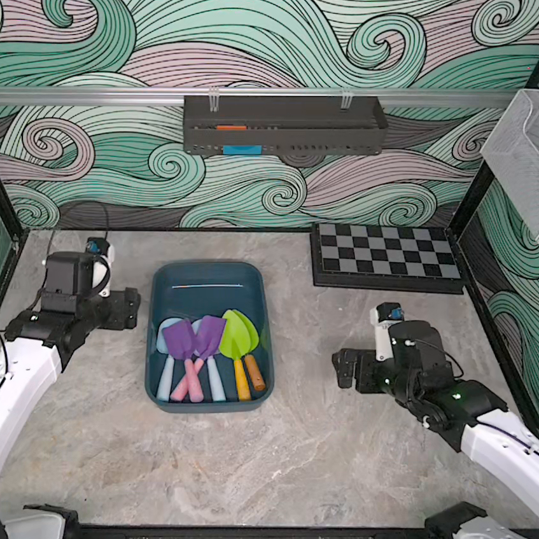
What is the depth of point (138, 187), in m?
1.192
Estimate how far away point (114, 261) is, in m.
0.768
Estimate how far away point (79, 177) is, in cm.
115.6
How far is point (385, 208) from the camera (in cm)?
123.6
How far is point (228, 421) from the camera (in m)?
0.900
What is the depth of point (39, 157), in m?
1.112
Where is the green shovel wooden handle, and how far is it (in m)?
(250, 326), 1.022 m
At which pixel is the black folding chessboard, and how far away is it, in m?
(408, 257), 1.125 m
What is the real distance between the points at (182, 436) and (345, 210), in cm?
72.3
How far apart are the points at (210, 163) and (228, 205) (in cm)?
13.1
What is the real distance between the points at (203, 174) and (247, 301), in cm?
34.0
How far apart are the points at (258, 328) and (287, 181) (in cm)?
39.7
